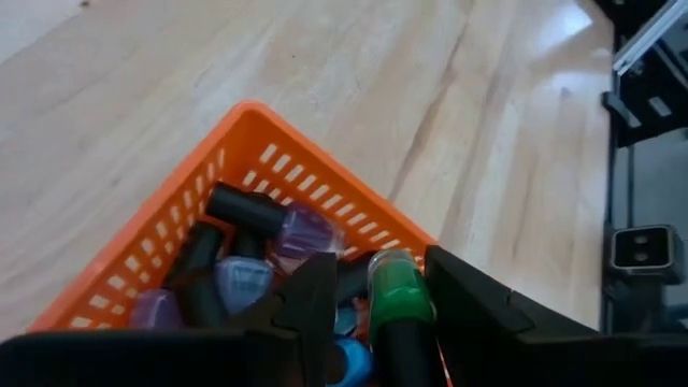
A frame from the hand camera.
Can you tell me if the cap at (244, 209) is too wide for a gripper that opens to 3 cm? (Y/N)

N

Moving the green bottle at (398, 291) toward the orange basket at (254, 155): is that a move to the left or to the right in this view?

left

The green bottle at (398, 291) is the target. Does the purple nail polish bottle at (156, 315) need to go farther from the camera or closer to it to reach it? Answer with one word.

closer

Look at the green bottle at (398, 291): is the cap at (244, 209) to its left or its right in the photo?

left

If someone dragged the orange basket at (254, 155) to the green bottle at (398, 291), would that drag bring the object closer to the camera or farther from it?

closer

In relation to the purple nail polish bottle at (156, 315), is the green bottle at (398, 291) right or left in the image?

right

